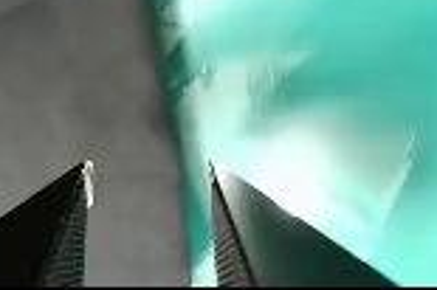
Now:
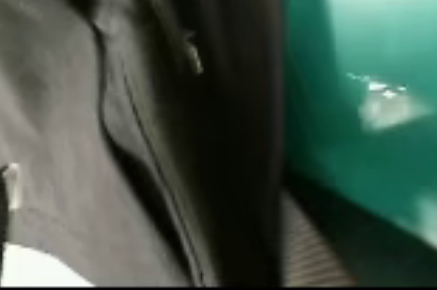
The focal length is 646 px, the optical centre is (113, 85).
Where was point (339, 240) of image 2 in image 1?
on the gripper
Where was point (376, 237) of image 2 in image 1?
on the gripper
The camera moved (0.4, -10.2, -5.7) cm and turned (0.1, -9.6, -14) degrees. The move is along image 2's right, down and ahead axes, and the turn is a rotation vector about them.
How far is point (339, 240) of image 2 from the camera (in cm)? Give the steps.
In image 1: it moves with the camera, so can't triangulate
Depth: about 12.9 cm
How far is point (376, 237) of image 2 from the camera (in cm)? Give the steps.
In image 1: it moves with the camera, so can't triangulate
Depth: about 12.3 cm
